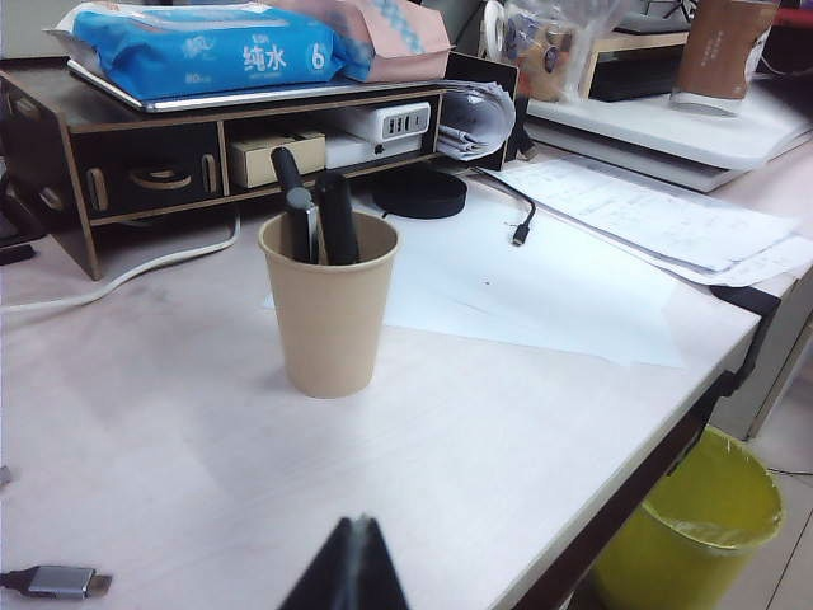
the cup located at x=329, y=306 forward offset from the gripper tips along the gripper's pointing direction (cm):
19.4
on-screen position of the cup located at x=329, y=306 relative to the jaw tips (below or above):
above
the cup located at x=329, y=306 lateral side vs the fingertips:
left
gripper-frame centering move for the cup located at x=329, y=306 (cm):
left 3.8; down 6.4
